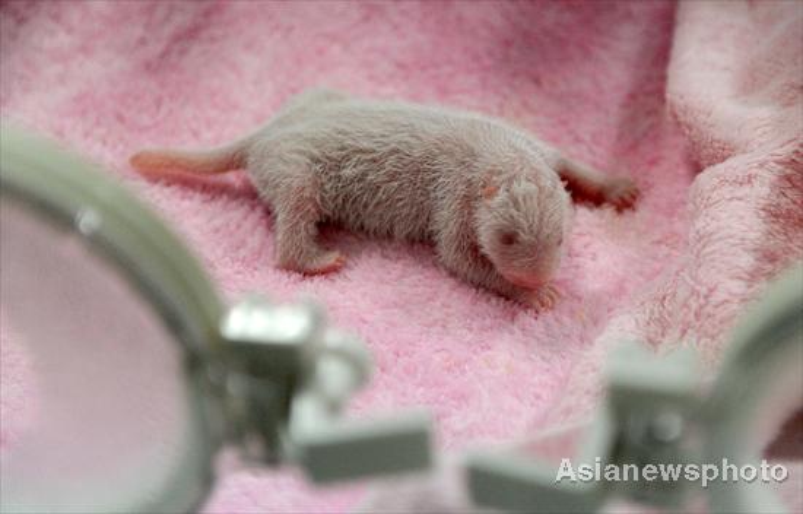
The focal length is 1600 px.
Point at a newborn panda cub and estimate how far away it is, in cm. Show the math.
Position in the image: (412, 187)
Edge pixels: (132, 156), (631, 205)
Span in the image = √((631 − 132)² + (205 − 156)²) = 501 px
Physical span ≈ 17.5 cm
Depth = focal length × physical span ÷ span in the image = 1600 × 17.5 ÷ 501 = 55.9 cm
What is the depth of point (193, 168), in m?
0.581
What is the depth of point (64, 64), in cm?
61.6
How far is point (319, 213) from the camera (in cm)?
56.1
